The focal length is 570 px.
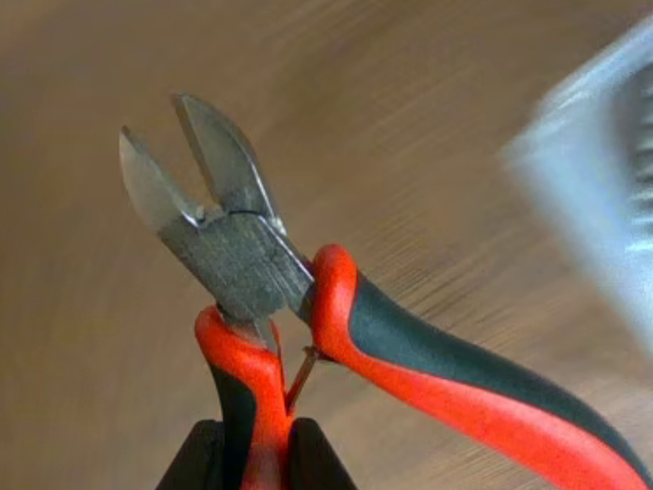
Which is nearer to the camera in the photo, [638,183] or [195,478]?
[195,478]

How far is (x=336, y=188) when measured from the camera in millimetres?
311

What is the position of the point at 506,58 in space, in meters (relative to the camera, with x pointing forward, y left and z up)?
(0.307, -0.092, 0.096)

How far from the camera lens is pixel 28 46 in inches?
12.32

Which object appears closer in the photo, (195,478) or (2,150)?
(195,478)

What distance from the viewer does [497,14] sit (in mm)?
306

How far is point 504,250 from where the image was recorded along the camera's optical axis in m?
0.310

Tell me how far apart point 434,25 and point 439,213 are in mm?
99

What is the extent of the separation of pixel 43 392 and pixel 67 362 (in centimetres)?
2.4

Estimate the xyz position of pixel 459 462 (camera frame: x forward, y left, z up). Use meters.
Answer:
(0.314, -0.070, -0.117)

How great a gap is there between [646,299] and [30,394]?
343 mm

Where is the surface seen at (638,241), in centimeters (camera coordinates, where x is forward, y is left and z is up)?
(30.8, -15.7, 0.2)

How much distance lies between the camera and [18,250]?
0.317 m

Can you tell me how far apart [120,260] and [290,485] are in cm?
26.0

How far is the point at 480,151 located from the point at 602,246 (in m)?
0.079

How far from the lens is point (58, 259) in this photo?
316 millimetres

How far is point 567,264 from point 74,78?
28.8 cm

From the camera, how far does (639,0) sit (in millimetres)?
304

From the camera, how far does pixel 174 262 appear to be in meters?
0.315

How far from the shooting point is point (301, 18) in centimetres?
30.9
